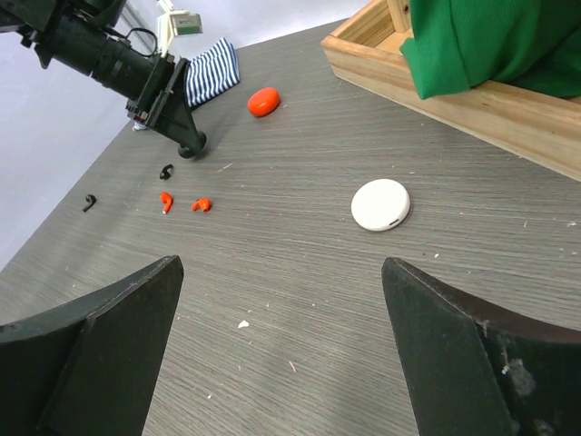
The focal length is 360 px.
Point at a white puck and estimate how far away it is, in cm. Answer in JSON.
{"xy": [379, 204], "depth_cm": 30.0}
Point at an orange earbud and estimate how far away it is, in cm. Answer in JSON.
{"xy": [166, 197], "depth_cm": 49.3}
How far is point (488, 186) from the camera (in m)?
0.279
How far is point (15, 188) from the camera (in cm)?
69.4
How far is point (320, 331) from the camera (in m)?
0.275
